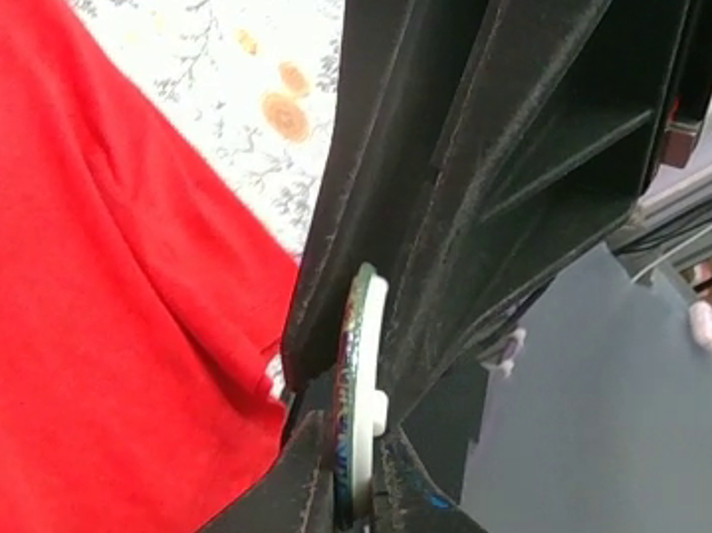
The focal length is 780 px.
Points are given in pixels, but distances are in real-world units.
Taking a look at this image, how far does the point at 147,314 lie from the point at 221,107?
0.17 meters

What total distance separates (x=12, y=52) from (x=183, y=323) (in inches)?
5.78

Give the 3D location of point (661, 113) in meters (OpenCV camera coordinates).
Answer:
(0.060, -0.030, 0.154)

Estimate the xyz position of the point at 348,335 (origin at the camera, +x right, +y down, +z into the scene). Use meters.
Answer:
(-0.001, 0.010, 0.114)

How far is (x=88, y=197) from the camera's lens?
13.49 inches

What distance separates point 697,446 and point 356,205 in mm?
685

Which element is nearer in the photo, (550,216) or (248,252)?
(550,216)

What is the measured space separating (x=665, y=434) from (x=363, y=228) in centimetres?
62.3

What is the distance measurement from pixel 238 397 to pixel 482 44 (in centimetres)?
25.0

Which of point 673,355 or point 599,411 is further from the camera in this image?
point 673,355

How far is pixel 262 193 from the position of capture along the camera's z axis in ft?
1.47

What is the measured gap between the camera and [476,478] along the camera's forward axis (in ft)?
1.51

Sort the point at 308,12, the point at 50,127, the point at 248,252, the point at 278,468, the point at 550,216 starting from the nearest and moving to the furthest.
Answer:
the point at 278,468, the point at 550,216, the point at 50,127, the point at 248,252, the point at 308,12

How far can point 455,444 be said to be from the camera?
17.98 inches

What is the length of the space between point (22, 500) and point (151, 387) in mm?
74

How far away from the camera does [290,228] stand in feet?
1.47

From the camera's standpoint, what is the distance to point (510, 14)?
12.3cm

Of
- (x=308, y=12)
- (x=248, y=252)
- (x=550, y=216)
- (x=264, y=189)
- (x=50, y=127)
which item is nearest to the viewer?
(x=550, y=216)

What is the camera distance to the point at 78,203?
0.34m

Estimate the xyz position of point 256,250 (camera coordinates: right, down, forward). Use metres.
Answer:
(-0.052, -0.008, 0.411)

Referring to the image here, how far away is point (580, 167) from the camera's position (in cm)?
16.1

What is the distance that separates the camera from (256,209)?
17.17 inches

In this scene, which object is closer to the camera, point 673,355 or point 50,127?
point 50,127
